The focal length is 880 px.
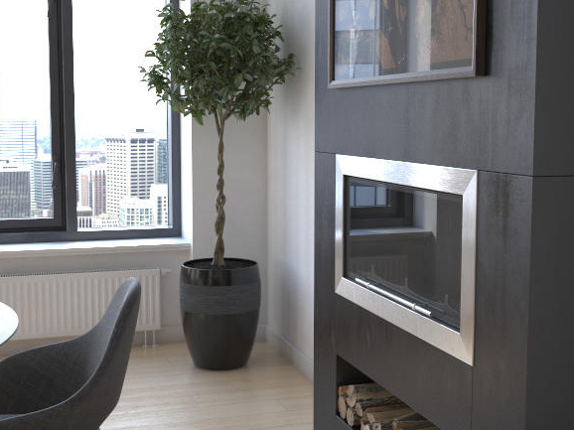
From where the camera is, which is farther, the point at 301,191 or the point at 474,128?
the point at 301,191

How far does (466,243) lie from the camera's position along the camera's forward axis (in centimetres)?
229

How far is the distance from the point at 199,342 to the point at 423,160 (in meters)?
2.41

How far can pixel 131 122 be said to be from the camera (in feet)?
17.7

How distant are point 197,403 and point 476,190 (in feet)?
7.57

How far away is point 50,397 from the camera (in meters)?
2.61

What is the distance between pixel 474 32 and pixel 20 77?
11.9 ft

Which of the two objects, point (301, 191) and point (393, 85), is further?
point (301, 191)

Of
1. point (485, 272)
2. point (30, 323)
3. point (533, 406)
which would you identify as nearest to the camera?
point (533, 406)

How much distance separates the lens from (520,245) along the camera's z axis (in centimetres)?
205

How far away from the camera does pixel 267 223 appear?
5.22 m

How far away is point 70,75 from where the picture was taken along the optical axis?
5.13 m

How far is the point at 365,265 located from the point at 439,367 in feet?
1.96

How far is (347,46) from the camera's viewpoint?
3010 millimetres

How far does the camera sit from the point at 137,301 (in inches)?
90.8

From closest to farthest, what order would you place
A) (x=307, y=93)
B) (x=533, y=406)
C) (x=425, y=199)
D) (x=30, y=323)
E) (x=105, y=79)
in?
(x=533, y=406) → (x=425, y=199) → (x=307, y=93) → (x=30, y=323) → (x=105, y=79)

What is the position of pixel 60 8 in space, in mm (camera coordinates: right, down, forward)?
(-1330, -1212, 5169)

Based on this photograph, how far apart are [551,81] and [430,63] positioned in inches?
19.5

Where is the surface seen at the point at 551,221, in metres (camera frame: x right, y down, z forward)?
(0.61, 0.02, 2.02)

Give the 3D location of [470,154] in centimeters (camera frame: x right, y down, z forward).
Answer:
(47, -16, 226)

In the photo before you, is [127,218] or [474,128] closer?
[474,128]

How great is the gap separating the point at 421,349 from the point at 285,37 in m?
2.61

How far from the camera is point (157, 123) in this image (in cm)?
543
